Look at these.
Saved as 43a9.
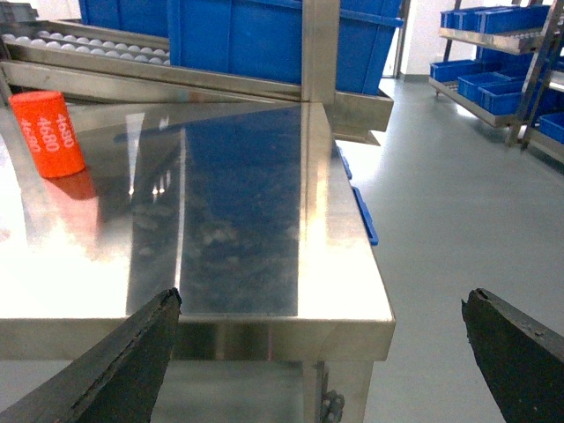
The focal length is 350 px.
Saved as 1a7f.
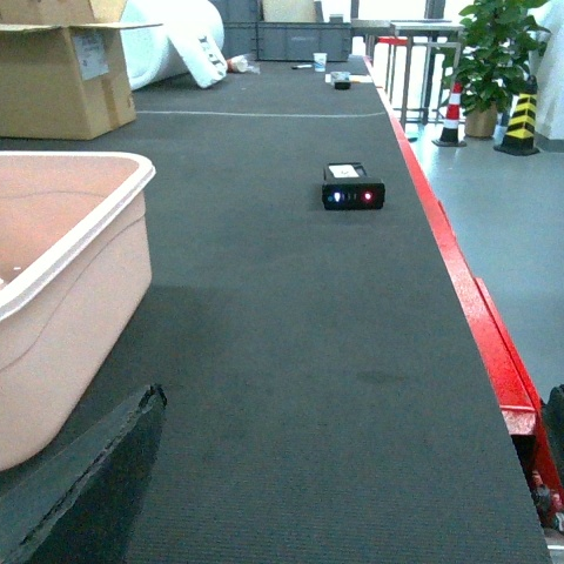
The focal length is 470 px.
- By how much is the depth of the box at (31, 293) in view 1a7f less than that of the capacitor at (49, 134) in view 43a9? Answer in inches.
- 3.4 inches
